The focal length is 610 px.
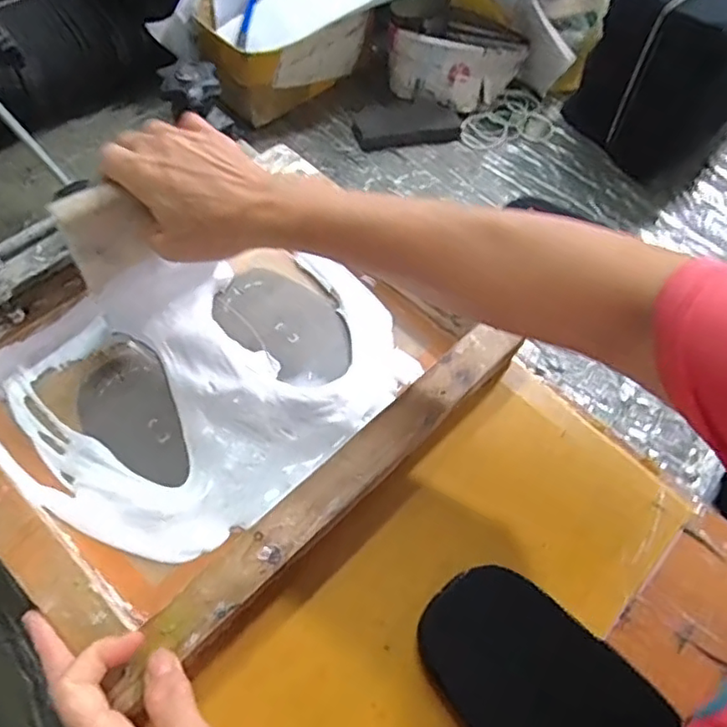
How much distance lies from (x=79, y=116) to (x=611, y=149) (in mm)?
571

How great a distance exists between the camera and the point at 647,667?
37.8 centimetres

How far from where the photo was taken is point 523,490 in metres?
0.431

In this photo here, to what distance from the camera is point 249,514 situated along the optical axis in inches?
15.56

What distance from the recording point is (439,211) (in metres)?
0.333

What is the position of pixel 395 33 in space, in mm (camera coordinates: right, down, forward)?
(33, -354, 659)

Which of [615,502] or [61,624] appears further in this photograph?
[615,502]

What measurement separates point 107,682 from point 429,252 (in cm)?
28.4

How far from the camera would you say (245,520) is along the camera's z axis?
0.393m

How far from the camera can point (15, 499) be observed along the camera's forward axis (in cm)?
36.0

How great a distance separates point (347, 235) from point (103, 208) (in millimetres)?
161

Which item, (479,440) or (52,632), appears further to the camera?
(479,440)

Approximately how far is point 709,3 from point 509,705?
577 mm

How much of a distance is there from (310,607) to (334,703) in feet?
0.177

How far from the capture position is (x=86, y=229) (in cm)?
38.2

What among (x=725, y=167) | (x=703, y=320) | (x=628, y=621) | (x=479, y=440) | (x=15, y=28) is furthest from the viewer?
(x=725, y=167)

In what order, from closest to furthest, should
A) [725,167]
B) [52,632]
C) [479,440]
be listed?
[52,632] → [479,440] → [725,167]

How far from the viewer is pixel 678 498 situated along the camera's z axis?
433mm

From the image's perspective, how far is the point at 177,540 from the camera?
1.241ft

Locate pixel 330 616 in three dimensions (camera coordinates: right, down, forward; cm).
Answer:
(-2.1, 15.5, 37.7)

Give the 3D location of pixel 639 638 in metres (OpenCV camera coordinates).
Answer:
(0.171, 0.171, 0.387)

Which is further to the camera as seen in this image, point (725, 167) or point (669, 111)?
point (725, 167)

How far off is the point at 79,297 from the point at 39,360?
5.4 cm
